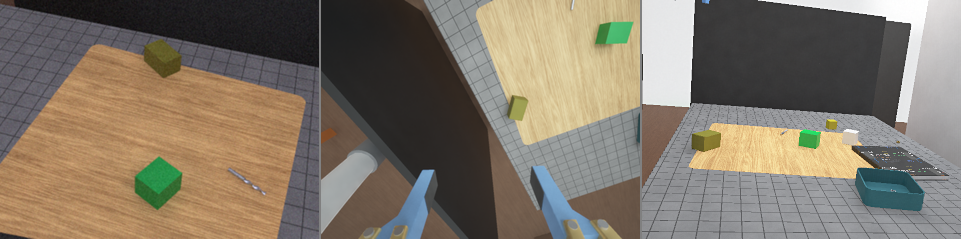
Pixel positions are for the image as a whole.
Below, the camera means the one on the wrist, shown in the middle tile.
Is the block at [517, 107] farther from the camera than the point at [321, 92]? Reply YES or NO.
NO
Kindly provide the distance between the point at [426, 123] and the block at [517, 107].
26.8 centimetres
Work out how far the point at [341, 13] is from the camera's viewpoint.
35.2 centimetres
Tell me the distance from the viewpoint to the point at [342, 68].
29.4 centimetres
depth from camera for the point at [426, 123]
48.2 centimetres
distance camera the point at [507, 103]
44.2 centimetres
